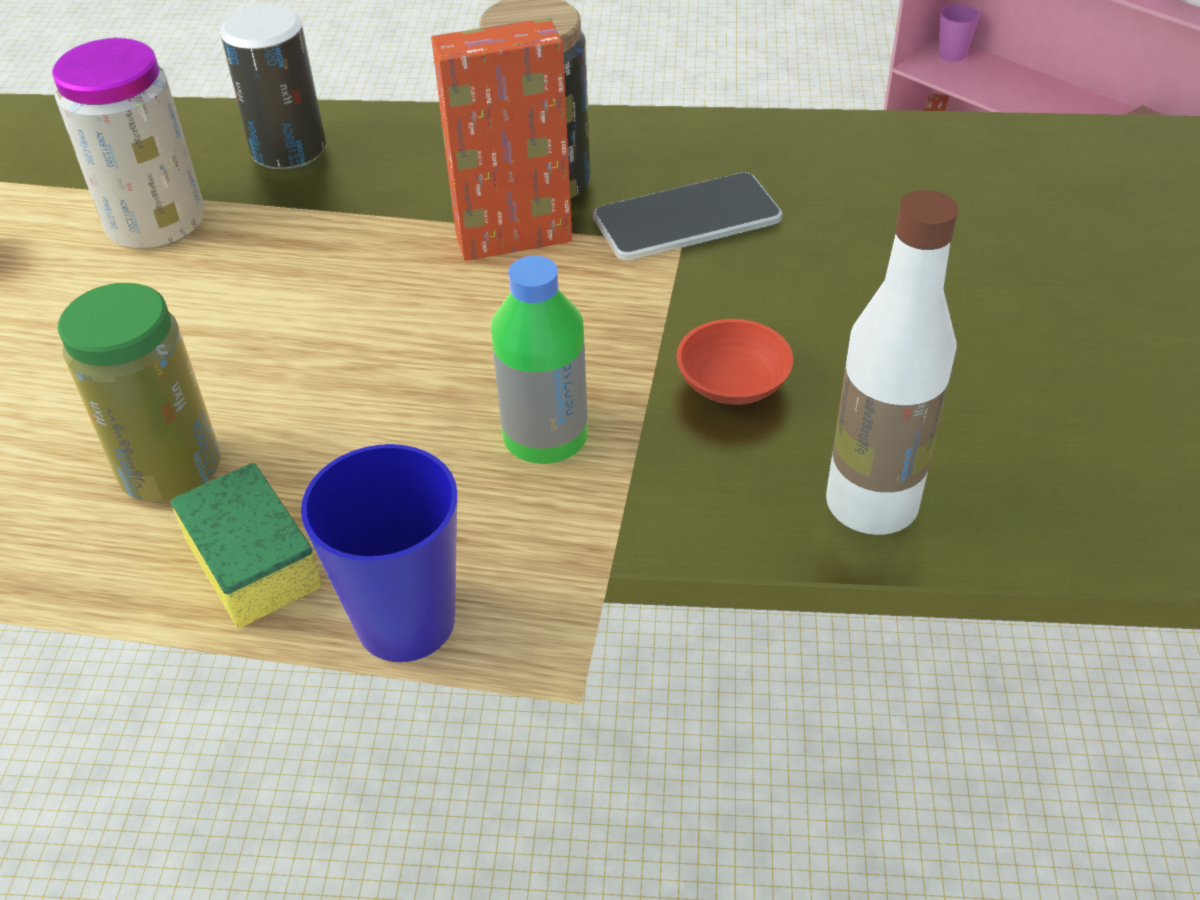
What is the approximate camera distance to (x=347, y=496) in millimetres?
747

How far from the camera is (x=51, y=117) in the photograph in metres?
1.20

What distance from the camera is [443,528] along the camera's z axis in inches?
27.35

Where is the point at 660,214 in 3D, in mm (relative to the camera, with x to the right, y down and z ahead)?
(49, -191, 1056)

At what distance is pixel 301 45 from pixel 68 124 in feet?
0.65

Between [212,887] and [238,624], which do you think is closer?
[238,624]

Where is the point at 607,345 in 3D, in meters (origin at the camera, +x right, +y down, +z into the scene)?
(0.006, -0.077, 0.960)

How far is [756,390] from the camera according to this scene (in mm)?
918

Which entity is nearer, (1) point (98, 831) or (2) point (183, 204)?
(2) point (183, 204)

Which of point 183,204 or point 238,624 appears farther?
point 183,204

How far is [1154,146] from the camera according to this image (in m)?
1.12

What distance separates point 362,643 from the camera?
2.538 ft

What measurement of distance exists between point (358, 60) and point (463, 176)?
2.17m

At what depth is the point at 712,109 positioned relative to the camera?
1179 millimetres

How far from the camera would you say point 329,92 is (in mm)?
2893

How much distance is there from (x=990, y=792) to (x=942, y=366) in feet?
3.62

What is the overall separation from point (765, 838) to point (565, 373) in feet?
3.28
